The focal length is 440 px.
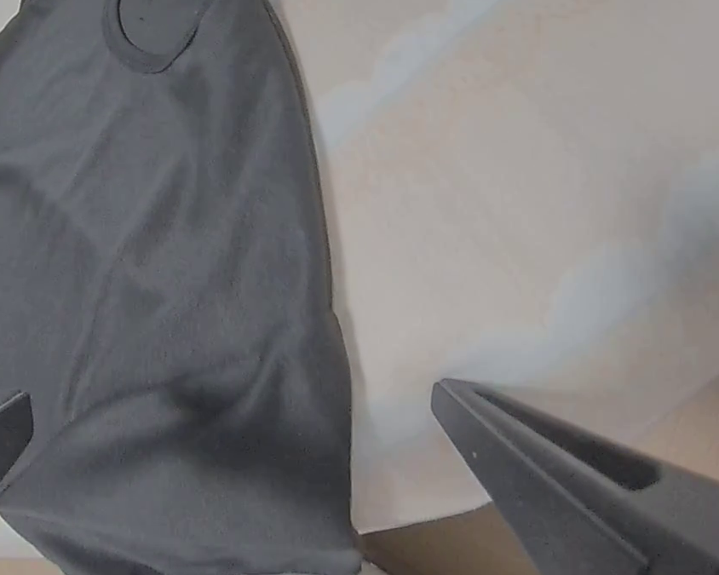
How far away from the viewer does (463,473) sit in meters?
0.101

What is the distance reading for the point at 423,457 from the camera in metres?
0.109

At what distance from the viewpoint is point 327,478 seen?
107 mm

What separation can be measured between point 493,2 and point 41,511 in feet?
0.732

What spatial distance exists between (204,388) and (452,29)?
4.63 inches

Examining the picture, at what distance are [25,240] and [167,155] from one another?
109 millimetres

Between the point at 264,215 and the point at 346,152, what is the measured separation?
29 millimetres

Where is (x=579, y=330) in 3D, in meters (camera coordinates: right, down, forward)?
(0.047, 0.010, 0.096)

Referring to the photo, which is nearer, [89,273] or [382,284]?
[382,284]

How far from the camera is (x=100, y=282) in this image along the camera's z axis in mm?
142

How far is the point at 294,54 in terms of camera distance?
0.136 meters

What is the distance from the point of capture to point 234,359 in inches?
4.38

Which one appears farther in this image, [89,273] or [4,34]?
[4,34]

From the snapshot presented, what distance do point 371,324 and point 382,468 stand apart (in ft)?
0.119

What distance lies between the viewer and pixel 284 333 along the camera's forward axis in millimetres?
108

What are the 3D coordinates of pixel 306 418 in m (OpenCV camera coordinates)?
(-0.011, 0.031, 0.106)

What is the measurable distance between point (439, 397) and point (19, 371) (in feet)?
0.562

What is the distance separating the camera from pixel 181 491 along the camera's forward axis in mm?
112

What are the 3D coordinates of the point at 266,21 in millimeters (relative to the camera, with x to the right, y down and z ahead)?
(-28, -89, 130)

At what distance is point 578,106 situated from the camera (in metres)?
0.095

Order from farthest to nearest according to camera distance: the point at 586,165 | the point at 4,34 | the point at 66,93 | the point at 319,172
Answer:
the point at 4,34, the point at 66,93, the point at 319,172, the point at 586,165

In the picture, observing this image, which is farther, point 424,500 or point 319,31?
point 319,31

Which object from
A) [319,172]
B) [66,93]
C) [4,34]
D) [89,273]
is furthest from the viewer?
[4,34]
